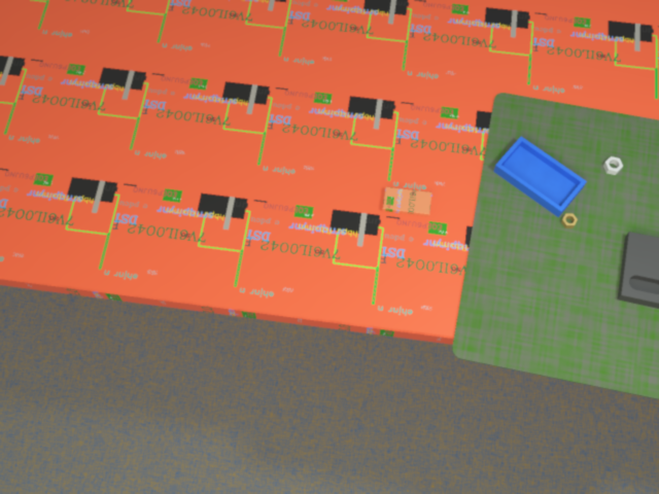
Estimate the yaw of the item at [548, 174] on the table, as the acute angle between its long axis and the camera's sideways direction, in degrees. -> 40 deg
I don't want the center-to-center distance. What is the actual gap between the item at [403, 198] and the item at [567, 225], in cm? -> 16.2 centimetres
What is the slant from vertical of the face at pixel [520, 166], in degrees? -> 90 deg
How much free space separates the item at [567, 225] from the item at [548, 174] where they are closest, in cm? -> 0.5 centimetres
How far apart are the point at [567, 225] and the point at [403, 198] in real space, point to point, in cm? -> 20.5 centimetres
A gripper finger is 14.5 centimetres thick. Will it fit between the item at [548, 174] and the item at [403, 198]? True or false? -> false
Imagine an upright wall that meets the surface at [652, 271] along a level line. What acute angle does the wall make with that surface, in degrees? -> 90 deg
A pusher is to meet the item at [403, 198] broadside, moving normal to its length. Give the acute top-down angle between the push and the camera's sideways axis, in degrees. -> 81 deg
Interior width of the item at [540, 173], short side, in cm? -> 4.5 centimetres
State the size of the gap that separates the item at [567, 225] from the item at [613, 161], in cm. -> 7.9 centimetres
